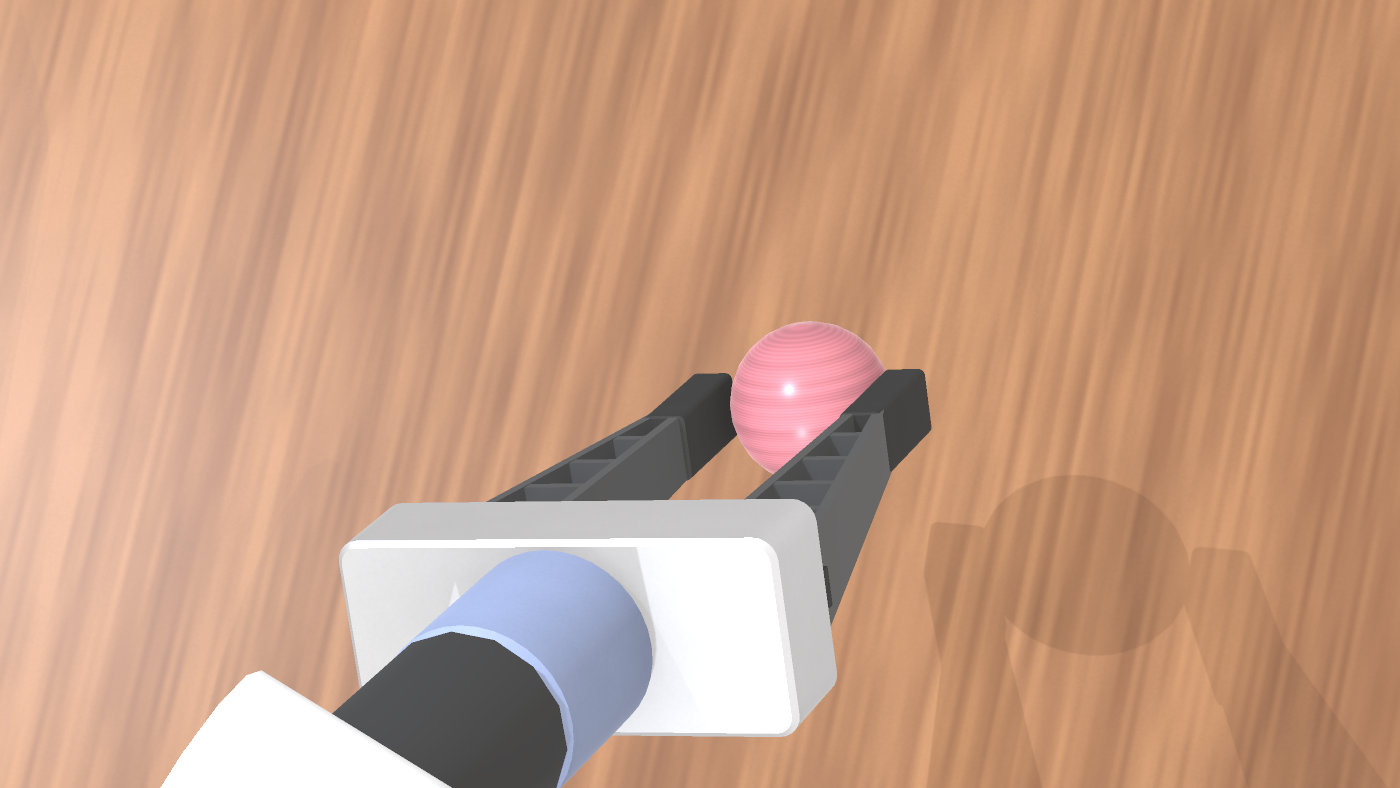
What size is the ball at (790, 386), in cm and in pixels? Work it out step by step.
True size ≈ 3.5 cm
Endpoints: (739, 438), (847, 330)
Size in the image = √((847 - 739)² + (438 - 330)²) = 153 px
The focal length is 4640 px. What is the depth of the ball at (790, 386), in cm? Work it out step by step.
Depth = focal length · true size / size in the image = 4640 · 3.5 / 153 = 106.1 cm
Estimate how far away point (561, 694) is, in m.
0.885
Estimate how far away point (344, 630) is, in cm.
117.4
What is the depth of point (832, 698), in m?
1.170
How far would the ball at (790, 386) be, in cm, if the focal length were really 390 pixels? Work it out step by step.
Depth = focal length · true size / size in the image = 390 · 3.5 / 153 = 8.9 cm
